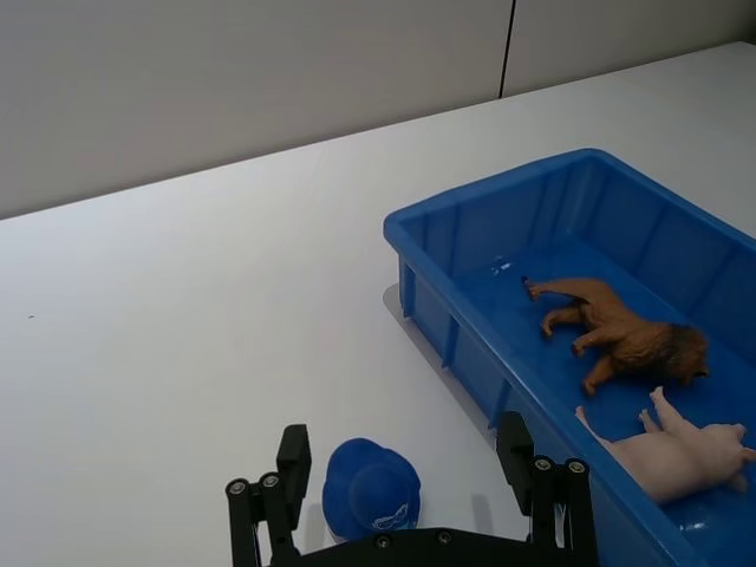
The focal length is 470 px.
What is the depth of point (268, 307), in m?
0.324
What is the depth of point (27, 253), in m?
0.364
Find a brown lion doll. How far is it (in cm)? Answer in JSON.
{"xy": [639, 345], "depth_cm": 25.5}
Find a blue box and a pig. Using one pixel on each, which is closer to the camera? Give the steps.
Blue box: pixel (575, 213), depth ≈ 35.8 cm
Pig: pixel (678, 460), depth ≈ 21.0 cm
Comparison: 21.0 < 35.8
Closer to the camera: pig
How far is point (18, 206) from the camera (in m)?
0.411
